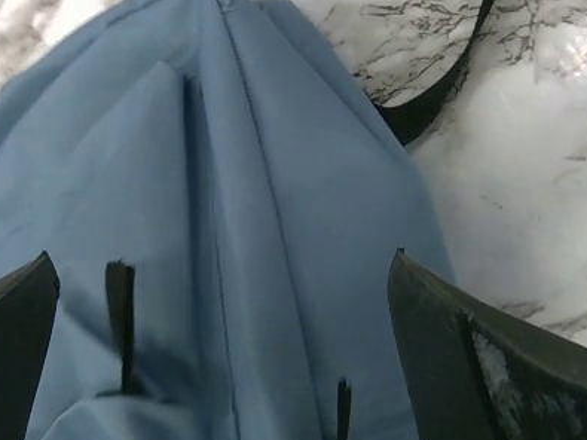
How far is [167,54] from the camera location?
235mm

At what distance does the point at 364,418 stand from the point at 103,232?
0.374 ft

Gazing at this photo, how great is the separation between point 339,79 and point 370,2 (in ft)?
0.207

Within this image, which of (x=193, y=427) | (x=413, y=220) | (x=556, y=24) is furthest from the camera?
(x=556, y=24)

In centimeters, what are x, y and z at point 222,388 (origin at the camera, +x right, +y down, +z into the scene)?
(-2.3, 5.4, 19.0)

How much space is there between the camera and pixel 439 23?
26.0 cm

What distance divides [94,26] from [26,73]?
52 mm

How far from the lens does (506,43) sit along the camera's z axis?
0.250 metres

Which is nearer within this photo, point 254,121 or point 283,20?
point 254,121

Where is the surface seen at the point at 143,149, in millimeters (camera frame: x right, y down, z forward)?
(-57, -27, 218)

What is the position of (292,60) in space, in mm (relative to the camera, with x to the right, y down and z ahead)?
(-1, -62, 225)

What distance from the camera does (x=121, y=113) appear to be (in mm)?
230

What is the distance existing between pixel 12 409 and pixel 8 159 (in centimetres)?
20.9

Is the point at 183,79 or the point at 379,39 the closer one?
the point at 183,79

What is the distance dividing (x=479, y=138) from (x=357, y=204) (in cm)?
8.8

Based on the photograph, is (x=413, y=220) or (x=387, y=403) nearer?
(x=387, y=403)

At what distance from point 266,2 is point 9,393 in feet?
0.636

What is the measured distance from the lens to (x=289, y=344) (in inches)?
7.32

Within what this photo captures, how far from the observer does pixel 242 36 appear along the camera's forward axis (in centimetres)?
22.3

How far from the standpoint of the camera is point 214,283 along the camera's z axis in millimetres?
202

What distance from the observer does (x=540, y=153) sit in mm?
252

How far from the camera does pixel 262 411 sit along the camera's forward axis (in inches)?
7.06

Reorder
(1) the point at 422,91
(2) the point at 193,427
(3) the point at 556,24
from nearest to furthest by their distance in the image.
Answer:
1. (2) the point at 193,427
2. (3) the point at 556,24
3. (1) the point at 422,91
